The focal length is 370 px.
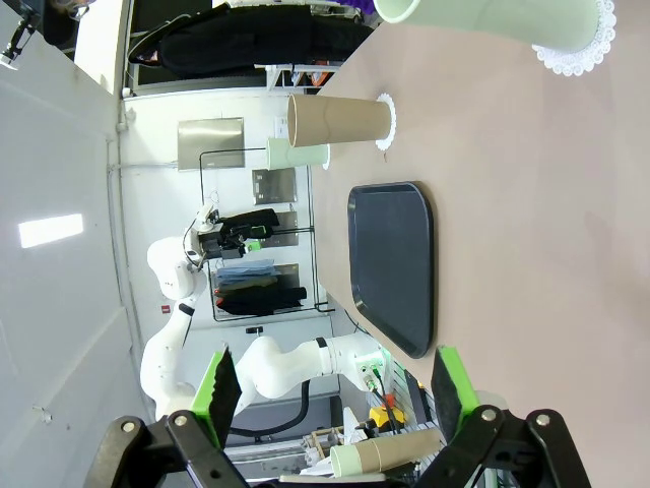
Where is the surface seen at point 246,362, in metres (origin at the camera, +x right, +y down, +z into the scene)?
(-0.237, 0.308, 0.996)

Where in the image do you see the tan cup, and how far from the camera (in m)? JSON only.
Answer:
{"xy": [340, 119], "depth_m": 0.542}

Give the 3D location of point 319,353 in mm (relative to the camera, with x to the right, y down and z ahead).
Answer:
(-30, 283, 1024)

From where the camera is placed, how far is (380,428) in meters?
0.949

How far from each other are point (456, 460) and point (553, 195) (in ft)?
0.875

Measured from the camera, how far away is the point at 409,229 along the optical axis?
53.8 cm

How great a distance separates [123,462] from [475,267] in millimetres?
384

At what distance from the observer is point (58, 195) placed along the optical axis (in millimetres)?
2367

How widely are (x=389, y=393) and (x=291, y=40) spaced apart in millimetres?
2042

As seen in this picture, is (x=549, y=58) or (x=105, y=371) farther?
(x=105, y=371)

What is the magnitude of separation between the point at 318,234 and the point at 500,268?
32.66 inches

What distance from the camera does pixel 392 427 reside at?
0.951 meters

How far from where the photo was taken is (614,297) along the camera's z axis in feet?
0.701

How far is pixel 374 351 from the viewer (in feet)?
3.422

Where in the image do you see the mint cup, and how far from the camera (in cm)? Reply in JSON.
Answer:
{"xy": [489, 19], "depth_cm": 17.8}

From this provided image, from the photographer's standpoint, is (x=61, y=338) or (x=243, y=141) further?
(x=243, y=141)

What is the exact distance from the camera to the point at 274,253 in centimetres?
430.0

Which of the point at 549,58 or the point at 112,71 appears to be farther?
the point at 112,71

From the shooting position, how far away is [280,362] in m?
0.961
